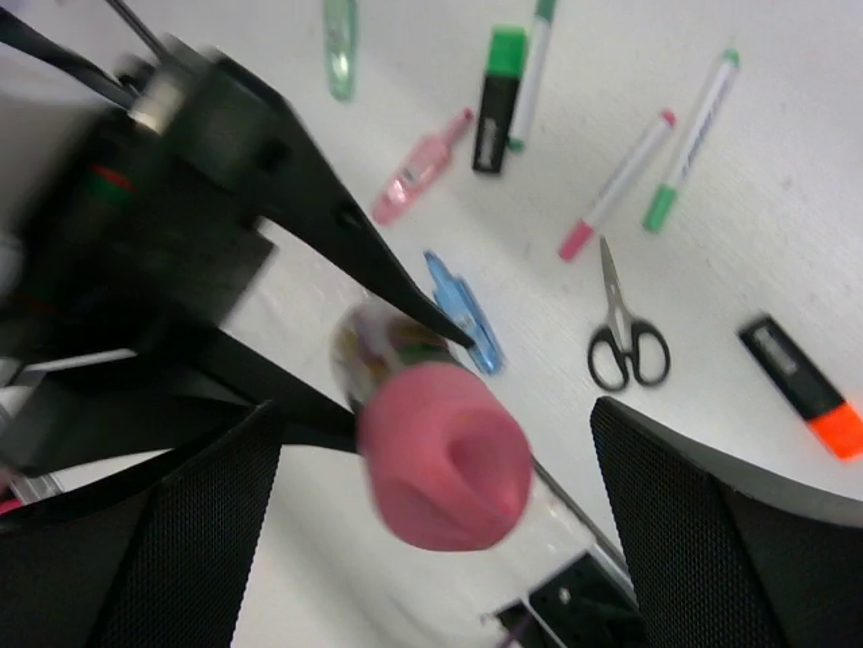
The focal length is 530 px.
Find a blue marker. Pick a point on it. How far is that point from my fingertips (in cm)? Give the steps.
Where the fingertips would meet: at (437, 396), depth ~ 14.9 cm
Blue marker: at (453, 296), depth ~ 43.4 cm
Ahead = object depth - fingertip depth = 43.4 - 14.9 = 28.5 cm
Right of the fingertips ~ 1.1 cm
Down from the fingertips ~ -4.7 cm
Distance = sqrt(ahead**2 + right**2 + down**2) = sqrt(28.5**2 + 1.1**2 + (-4.7)**2) = 28.9 cm
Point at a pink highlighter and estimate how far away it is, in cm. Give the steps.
Pixel: (429, 158)
Edge pixels: (410, 153), (436, 177)
Size in pixels = sqrt((436 - 410)**2 + (177 - 153)**2) = 35 px
Physical size ~ 2.9 cm
Depth = focal length * physical size / size in pixels = 530 * 2.9 / 35 = 43.9 cm
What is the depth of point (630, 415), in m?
0.125
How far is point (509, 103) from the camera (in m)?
0.397
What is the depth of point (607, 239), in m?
0.395
